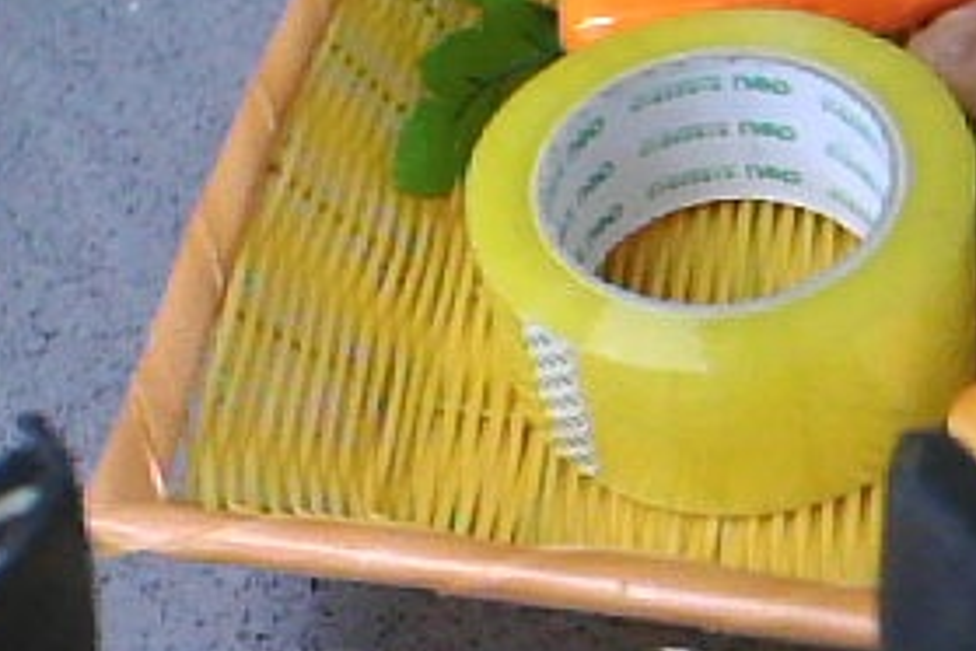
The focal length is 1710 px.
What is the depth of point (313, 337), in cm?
39.0
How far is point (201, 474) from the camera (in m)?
0.35
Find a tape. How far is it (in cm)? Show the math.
Location: (753, 407)
Edges: (477, 262), (974, 262)
Apparent span = 974 - 477 = 497 px
Actual span ~ 10.2 cm
Distance = focal length * actual span / apparent span = 1710 * 10.2 / 497 = 35.1 cm
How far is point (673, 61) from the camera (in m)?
0.40
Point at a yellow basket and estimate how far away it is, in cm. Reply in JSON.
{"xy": [327, 418], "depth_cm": 38.0}
